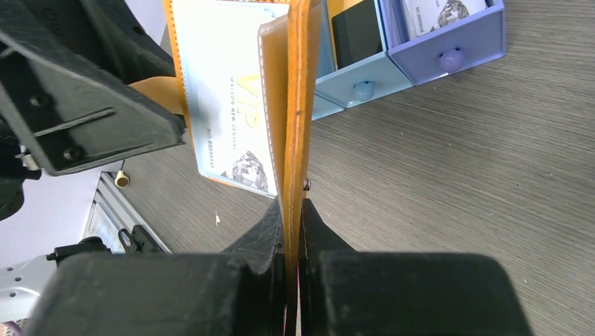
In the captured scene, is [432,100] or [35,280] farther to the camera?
[35,280]

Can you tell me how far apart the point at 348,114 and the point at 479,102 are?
12.4 cm

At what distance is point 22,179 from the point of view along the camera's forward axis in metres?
0.24

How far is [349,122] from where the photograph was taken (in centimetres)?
32.6

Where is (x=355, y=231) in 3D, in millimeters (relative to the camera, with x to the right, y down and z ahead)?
(59, 65, 311)

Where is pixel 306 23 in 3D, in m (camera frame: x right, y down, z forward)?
(0.002, -0.033, 0.070)

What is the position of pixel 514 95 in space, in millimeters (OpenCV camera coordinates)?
(173, -58, 240)

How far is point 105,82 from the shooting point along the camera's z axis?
0.461 ft

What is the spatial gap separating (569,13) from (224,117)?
0.27 m

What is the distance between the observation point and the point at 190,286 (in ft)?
0.10

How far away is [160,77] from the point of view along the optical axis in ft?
0.55

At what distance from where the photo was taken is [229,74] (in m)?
0.13

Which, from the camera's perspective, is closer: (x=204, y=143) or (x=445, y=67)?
(x=204, y=143)

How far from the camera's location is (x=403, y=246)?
0.28 meters

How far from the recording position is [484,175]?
0.811ft

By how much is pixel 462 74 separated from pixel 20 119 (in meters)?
0.31

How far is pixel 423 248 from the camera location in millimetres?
270

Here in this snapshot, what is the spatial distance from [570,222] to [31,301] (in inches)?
21.28

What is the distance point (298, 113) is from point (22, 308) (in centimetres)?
46.0

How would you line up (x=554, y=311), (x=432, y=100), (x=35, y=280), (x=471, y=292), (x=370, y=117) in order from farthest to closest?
(x=35, y=280), (x=370, y=117), (x=432, y=100), (x=554, y=311), (x=471, y=292)

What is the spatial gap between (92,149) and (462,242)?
0.27 meters

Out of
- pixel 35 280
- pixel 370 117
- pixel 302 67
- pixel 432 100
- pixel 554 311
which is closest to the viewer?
pixel 302 67

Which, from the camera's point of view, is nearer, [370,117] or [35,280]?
[370,117]
